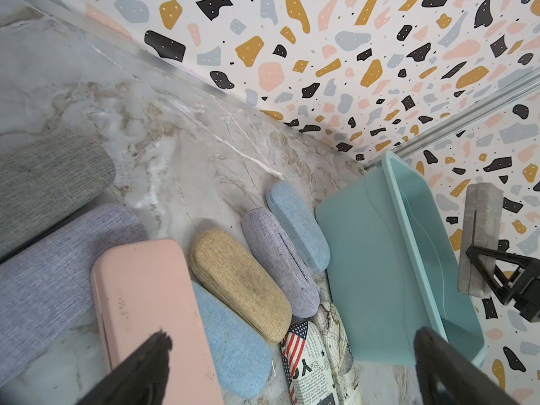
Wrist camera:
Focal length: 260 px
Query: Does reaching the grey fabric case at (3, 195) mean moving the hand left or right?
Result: left
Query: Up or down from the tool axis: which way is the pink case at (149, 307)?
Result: down
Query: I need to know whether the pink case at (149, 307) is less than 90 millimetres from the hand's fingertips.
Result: no
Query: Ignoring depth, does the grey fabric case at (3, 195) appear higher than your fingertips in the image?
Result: yes
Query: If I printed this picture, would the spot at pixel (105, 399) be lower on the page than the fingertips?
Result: yes
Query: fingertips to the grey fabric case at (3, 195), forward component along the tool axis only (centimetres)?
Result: about 10.5 centimetres
